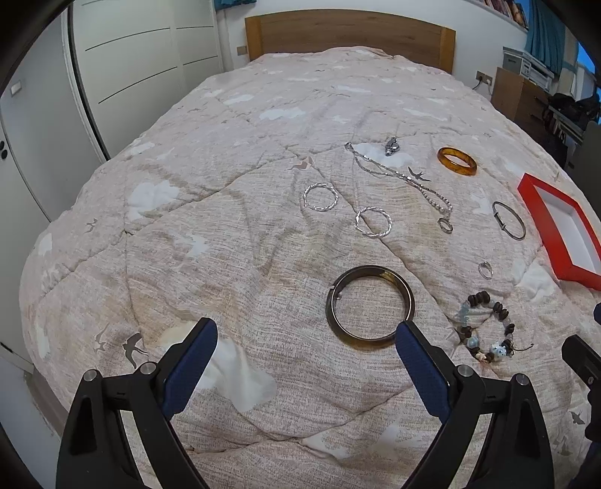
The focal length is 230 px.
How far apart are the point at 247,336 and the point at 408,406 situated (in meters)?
0.139

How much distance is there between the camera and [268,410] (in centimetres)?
14.4

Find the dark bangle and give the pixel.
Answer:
[370,307]

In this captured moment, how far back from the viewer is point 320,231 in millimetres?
231

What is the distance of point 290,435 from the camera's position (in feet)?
0.446

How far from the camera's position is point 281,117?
42.4cm

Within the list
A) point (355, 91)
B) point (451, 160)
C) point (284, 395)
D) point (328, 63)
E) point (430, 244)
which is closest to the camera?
point (284, 395)

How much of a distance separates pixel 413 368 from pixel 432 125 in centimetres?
54.9

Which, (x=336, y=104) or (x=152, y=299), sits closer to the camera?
(x=152, y=299)

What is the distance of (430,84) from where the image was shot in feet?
2.534

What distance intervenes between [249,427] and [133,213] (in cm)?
31.5

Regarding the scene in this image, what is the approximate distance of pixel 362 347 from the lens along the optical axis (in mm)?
168

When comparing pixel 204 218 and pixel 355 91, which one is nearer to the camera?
pixel 204 218

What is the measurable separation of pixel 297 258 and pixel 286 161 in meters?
0.150

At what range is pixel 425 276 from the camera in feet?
0.640

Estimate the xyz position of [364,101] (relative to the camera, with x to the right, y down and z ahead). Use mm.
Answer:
(159, -415, 508)

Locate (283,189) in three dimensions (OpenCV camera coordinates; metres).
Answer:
(-0.025, -0.078, 0.263)

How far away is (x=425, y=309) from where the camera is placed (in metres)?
0.179
